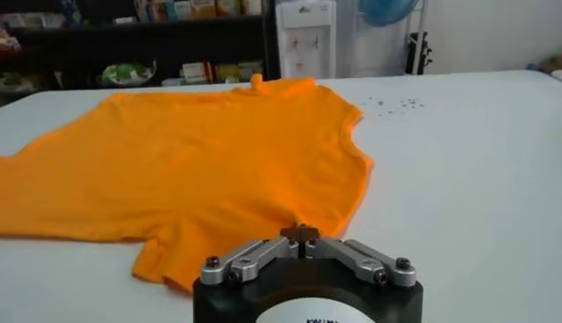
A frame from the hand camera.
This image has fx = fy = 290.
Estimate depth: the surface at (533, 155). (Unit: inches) 14.2 in
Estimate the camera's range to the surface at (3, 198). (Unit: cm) 37.2 cm
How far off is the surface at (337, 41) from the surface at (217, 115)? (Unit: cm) 147.2 cm
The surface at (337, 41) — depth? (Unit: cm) 177.7 cm
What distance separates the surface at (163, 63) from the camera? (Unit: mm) 1937 mm
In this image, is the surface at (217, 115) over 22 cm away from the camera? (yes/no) Yes
